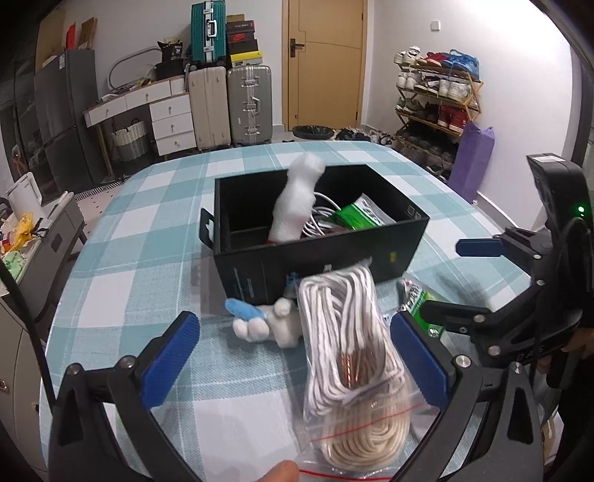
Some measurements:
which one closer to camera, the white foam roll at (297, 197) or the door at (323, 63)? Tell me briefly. The white foam roll, I think.
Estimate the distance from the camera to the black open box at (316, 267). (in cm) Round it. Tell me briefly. Close to 17 cm.
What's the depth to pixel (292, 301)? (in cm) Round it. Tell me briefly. The depth is 16 cm.
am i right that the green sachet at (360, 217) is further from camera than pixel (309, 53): Nope
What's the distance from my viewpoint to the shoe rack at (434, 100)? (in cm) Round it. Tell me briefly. Roughly 121 cm.
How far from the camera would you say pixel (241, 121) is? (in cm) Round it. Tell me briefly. It's about 161 cm away.
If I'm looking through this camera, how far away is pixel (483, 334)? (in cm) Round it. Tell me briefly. It's about 9 cm away.
